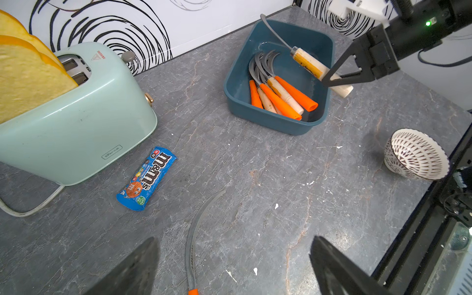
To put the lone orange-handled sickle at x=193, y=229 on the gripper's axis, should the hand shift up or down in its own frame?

down

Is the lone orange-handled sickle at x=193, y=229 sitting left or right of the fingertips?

left

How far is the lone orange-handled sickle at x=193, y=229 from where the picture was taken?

about 31.7 centimetres

